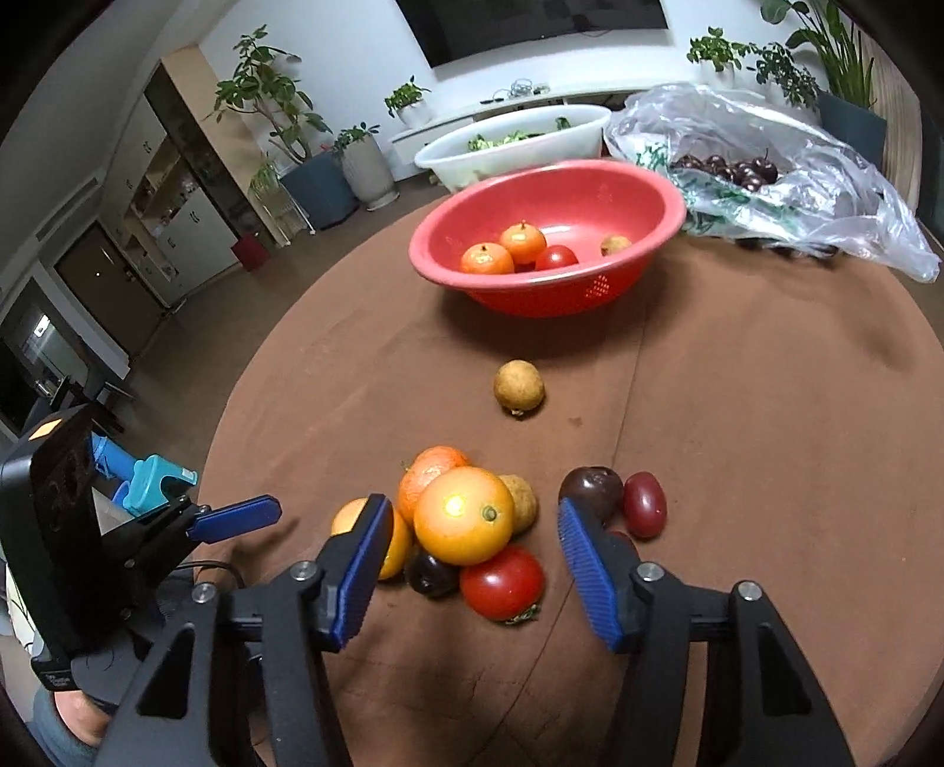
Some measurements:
(1) Planning a pinch grasp on the small brown fruit: how wide is it in inches?
Solution: 1.0 in
(2) Which is further off, the dark plum or the red bowl?
A: the red bowl
B: the dark plum
Solution: A: the red bowl
(3) For the small brown fruit and the tomato, whose distance to the camera is larger?
A: the small brown fruit
B: the tomato
Solution: A: the small brown fruit
